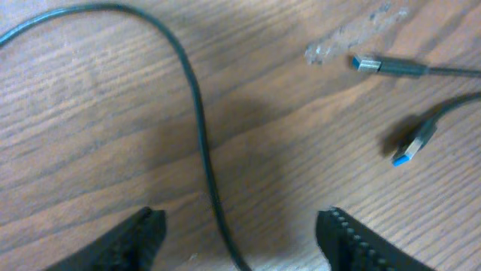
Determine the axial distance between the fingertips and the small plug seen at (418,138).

Approx. 2.0 in.

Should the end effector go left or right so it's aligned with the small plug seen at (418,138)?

For the small plug seen at (418,138), it's right.

